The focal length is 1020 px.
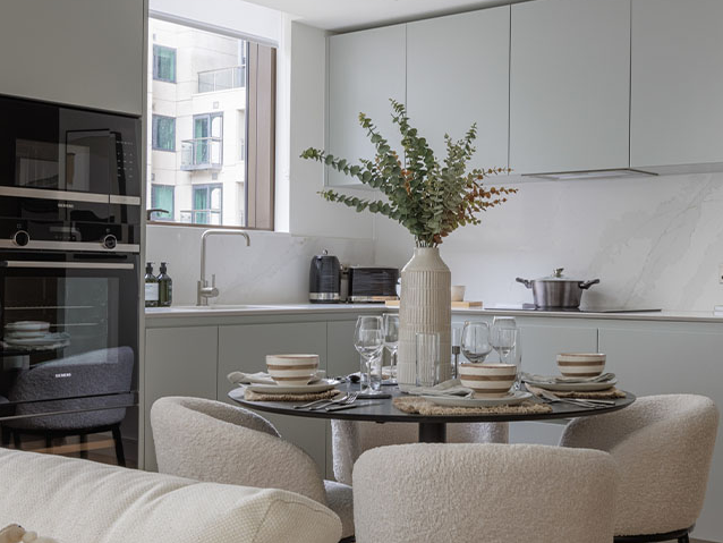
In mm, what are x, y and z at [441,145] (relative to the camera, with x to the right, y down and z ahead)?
(393, -615, 4989)

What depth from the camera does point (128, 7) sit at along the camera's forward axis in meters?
3.83

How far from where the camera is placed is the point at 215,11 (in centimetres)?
508

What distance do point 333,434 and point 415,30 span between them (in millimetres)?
2460

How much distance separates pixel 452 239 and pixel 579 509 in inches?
134

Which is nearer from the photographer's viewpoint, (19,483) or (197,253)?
(19,483)

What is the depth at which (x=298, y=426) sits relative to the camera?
4530mm

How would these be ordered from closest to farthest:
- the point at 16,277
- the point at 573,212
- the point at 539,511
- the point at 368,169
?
the point at 539,511
the point at 368,169
the point at 16,277
the point at 573,212

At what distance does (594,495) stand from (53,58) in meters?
2.44

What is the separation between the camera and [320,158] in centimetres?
294

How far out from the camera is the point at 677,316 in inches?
154

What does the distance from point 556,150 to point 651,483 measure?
2224 mm

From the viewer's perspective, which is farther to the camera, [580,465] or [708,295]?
[708,295]

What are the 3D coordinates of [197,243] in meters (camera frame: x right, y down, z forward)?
(-0.77, -0.13, 4.94)

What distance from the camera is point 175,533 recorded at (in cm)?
115

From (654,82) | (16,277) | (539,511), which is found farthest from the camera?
(654,82)

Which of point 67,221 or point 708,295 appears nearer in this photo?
point 67,221

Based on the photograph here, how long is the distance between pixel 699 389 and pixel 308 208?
7.76ft

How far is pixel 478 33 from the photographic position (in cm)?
479

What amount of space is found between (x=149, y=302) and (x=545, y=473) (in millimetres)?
2804

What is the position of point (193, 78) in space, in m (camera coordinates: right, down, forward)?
(-0.81, -0.94, 5.09)

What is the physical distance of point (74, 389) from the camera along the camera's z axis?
3.67m

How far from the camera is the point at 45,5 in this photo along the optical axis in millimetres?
3565
